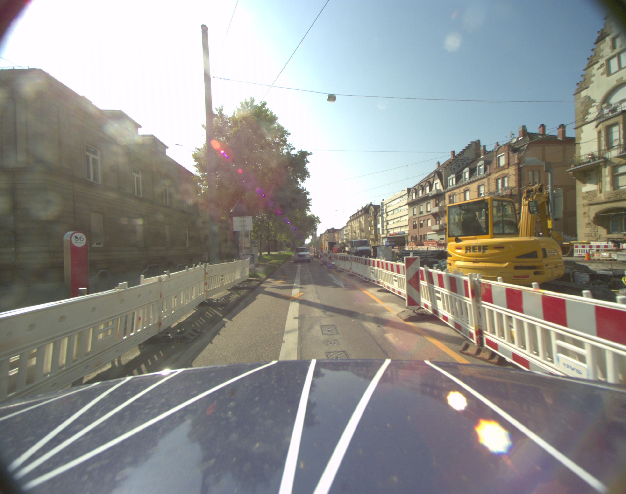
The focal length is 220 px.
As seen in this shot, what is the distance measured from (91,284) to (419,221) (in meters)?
56.4

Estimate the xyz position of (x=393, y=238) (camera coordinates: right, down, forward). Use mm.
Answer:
(25622, -3394, 71518)

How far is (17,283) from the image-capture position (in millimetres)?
10224

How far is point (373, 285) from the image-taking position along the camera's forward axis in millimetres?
8186

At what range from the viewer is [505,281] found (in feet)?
14.4

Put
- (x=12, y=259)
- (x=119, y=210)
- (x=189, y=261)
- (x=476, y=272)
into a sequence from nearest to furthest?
(x=476, y=272) < (x=12, y=259) < (x=119, y=210) < (x=189, y=261)

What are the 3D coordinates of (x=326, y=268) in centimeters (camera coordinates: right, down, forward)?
(99, 154, 1823)

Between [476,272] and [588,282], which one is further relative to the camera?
[588,282]

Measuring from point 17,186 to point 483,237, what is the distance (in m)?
18.6

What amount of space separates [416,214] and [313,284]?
51.0 m

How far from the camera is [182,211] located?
2190cm

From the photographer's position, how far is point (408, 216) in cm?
5810

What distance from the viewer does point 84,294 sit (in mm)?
6413

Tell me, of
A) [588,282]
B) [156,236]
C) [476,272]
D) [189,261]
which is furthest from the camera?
[189,261]

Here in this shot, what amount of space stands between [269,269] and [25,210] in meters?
12.3

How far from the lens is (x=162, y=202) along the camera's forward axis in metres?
19.2

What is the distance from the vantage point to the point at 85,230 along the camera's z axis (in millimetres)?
12154

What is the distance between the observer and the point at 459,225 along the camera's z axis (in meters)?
5.97

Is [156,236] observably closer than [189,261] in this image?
Yes

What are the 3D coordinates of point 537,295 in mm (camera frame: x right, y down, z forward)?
(5122, 1063, 5053)

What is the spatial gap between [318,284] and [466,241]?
6.42 m

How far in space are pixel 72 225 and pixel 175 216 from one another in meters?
9.68

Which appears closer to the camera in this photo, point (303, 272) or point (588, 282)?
point (588, 282)
